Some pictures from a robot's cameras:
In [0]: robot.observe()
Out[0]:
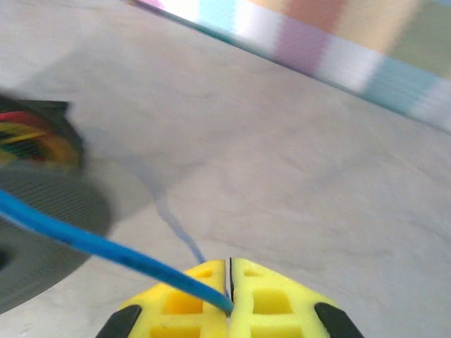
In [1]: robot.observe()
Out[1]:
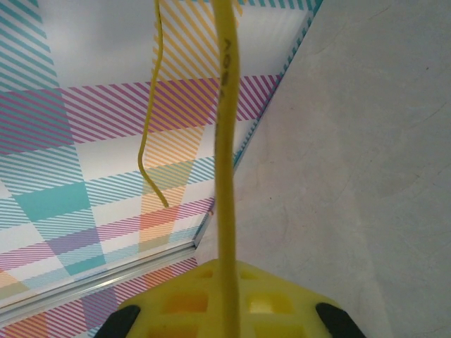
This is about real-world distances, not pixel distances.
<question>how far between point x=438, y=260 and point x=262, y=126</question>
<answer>I'd say 26.3 cm.</answer>
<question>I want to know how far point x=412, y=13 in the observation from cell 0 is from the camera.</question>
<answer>Maybe 37.0 cm.</answer>
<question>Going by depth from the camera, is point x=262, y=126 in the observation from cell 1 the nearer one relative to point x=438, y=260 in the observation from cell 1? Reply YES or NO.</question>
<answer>NO</answer>
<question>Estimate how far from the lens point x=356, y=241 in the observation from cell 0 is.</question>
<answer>That's 37.2 cm.</answer>
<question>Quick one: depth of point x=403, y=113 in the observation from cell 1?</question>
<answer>Maybe 23.4 cm.</answer>
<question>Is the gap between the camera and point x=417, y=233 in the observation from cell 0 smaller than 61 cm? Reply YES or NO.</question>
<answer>YES</answer>
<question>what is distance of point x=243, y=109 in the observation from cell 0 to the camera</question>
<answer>Approximately 46.6 cm.</answer>
